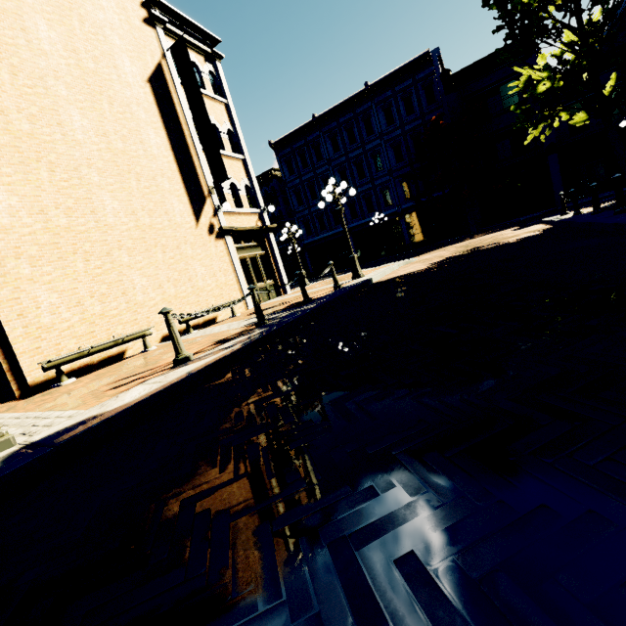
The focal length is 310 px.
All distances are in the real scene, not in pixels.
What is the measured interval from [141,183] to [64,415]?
28.0 feet

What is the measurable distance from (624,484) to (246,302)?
12.5 meters

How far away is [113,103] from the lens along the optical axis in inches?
377

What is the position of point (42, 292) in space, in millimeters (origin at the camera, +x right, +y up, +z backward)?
(-6258, 464, -7242)

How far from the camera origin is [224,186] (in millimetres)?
13188

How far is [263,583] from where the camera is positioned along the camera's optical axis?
103 cm

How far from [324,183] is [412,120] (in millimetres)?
8788

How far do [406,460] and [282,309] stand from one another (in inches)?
291

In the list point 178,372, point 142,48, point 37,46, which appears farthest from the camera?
point 142,48

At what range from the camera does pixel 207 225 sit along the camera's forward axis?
469 inches

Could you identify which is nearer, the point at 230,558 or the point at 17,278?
the point at 230,558

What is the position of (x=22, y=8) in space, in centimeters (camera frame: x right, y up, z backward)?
(-739, 774, -795)

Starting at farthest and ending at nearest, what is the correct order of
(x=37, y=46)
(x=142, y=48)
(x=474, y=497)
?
1. (x=142, y=48)
2. (x=37, y=46)
3. (x=474, y=497)

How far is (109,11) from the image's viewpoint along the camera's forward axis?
394 inches

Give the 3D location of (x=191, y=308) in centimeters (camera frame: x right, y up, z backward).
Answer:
(-412, 15, -1059)

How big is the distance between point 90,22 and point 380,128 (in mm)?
21435

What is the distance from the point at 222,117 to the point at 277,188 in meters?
19.2

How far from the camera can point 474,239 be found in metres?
16.8

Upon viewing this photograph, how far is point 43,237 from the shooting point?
7453mm

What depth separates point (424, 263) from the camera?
1105 centimetres

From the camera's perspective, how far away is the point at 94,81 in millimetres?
9195

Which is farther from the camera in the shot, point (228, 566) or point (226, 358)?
point (226, 358)

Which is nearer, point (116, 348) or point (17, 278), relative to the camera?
point (17, 278)
